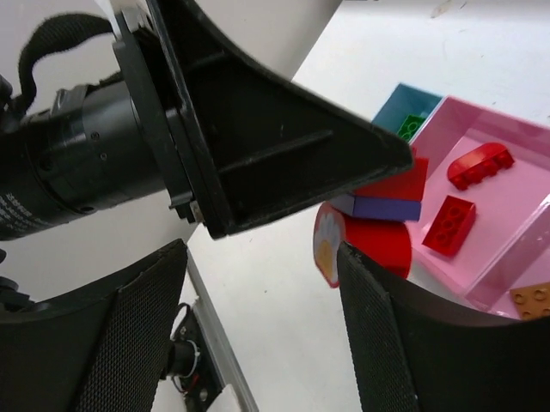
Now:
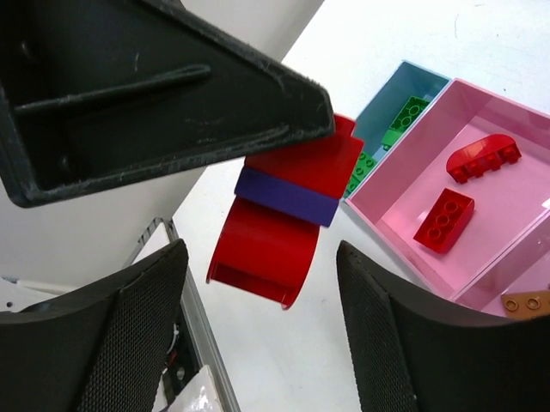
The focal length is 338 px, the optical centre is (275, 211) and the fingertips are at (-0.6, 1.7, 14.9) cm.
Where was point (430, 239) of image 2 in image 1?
[438, 243]
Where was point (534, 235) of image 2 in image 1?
[532, 230]
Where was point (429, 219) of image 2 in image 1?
[435, 225]
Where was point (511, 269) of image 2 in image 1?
[516, 265]
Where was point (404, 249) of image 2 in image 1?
[415, 254]
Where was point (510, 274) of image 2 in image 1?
[515, 270]
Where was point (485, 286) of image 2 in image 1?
[492, 282]
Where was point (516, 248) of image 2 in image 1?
[517, 243]
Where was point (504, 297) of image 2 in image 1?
[512, 291]
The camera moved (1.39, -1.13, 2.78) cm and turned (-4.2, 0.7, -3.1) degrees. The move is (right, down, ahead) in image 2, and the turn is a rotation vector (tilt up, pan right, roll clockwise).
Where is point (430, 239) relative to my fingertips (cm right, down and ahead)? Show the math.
Match in image 1: (438, 243)
Lens distortion: small
With the camera's turn undone = (438, 243) rotated by (4.2, -0.7, 3.1) degrees = (431, 227)
Parallax in y = 227 - 239 = -12 px
Pixels from centre = 227 - 211 = 16 px
Depth = (focal length * move down - pixels from centre * move ahead) / parallax = (338 * (-1.13) - 16 * 2.78) / (-12) = (-381.94 - 44.48) / (-12) = -426.42 / (-12) = 35.5 cm
Right of the camera ~ 16.5 cm
Down from the camera ~ 3.0 cm
Offset = (right, down, depth) - fingertips = (16.5, 3.0, 35.5) - (-0.6, 1.7, 14.9) = (17.1, 1.3, 20.6) cm
Between the fingers? no
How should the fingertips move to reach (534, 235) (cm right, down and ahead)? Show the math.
Match in image 1: (532, 230)
Lens distortion: small
With the camera's turn undone = (532, 230) rotated by (4.2, -0.7, 3.1) degrees = (524, 219)
Parallax in y = 219 - 235 = -16 px
Pixels from centre = 219 - 211 = 8 px
Depth = (focal length * move down - pixels from centre * move ahead) / parallax = (338 * (-1.13) - 8 * 2.78) / (-16) = (-381.94 - 22.24) / (-16) = -404.18 / (-16) = 25.3 cm
Right of the camera ~ 19.8 cm
Down from the camera ~ 1.9 cm
Offset = (right, down, depth) - fingertips = (19.8, 1.9, 25.3) - (-0.6, 1.7, 14.9) = (20.4, 0.2, 10.4) cm
Between the fingers? no
